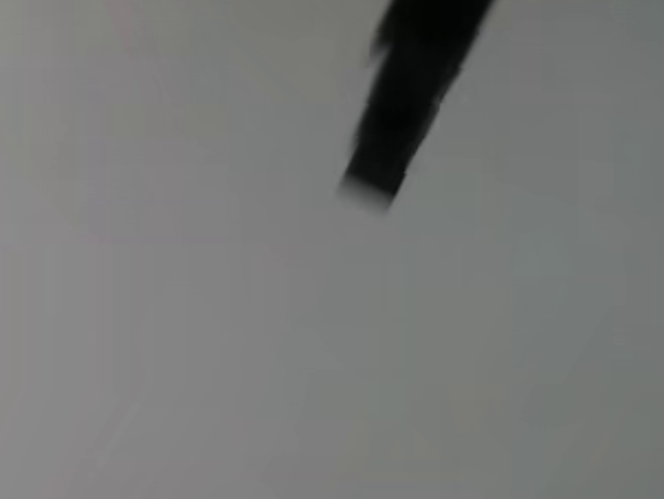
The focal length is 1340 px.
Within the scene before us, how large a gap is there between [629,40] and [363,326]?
11.8 centimetres

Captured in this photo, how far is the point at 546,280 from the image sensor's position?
0.41 metres

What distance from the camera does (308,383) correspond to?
40.7 centimetres

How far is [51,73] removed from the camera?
1.385 ft

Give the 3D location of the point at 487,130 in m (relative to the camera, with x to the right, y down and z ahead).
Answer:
(0.047, -0.036, 0.411)

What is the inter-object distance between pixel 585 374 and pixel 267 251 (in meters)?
0.10

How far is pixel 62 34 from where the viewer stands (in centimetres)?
42.3

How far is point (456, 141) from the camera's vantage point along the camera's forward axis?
1.351 feet

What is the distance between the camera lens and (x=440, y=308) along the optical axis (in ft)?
1.33

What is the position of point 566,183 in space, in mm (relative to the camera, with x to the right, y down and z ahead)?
(71, -20, 408)

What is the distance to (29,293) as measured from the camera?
0.42m

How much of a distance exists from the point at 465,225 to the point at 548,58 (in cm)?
5.6

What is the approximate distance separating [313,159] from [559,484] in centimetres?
12.4

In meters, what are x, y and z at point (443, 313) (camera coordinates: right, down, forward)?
(0.034, 0.019, 0.407)

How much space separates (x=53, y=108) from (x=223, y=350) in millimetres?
91

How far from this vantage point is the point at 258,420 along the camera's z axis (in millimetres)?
407

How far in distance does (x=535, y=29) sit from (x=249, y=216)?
0.340 ft

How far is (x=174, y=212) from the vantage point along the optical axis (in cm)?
41.6
